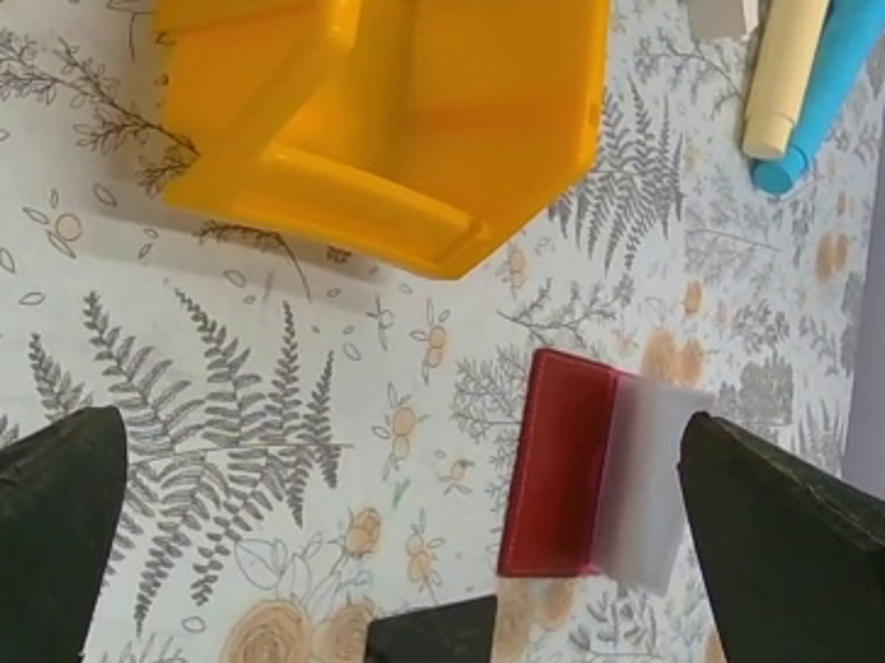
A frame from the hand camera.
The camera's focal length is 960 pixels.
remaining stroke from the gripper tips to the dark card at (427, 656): 62 mm
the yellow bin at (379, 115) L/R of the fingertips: Left
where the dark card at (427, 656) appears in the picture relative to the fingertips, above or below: Below
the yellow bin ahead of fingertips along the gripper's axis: 192 mm
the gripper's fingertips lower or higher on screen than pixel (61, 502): Higher
